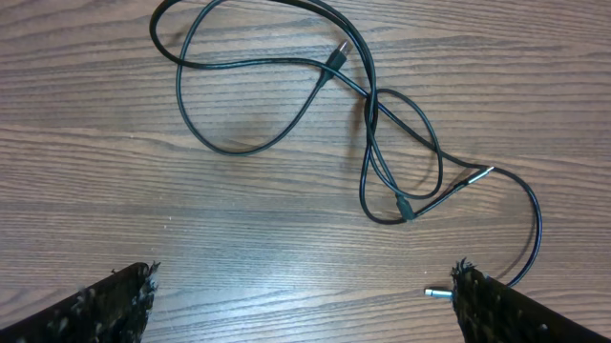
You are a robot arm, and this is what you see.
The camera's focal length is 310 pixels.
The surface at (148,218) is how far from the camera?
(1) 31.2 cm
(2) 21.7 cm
1
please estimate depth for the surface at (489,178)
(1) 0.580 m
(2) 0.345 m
2
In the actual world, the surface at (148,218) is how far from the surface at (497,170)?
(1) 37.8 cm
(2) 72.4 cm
1
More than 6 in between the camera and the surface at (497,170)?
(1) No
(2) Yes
2
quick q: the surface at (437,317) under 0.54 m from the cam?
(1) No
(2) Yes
2
